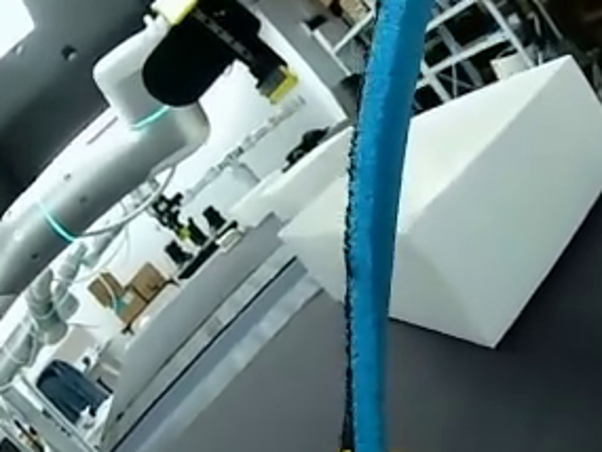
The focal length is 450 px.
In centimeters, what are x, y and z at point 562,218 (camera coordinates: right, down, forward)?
(25.3, -1.4, 38.1)

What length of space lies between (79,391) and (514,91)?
3.589m

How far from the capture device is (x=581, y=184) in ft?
1.291

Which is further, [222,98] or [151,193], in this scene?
[222,98]

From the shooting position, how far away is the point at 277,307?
0.915m

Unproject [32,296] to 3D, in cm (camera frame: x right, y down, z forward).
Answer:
(-88.7, 19.1, 125.0)

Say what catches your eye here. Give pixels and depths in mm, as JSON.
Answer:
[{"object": "insole", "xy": [377, 197], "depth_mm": 73}]

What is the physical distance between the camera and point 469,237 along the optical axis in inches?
13.36

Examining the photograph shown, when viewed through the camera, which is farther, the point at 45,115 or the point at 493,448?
the point at 45,115

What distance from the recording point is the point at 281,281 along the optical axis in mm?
1153

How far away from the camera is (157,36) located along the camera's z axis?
0.462 metres

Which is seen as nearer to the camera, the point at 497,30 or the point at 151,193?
the point at 151,193

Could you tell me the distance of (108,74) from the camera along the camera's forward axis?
48.1cm

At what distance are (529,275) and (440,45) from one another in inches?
166.00

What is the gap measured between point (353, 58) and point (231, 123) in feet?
5.152

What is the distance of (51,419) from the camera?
1.676 metres

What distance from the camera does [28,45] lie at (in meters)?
3.348
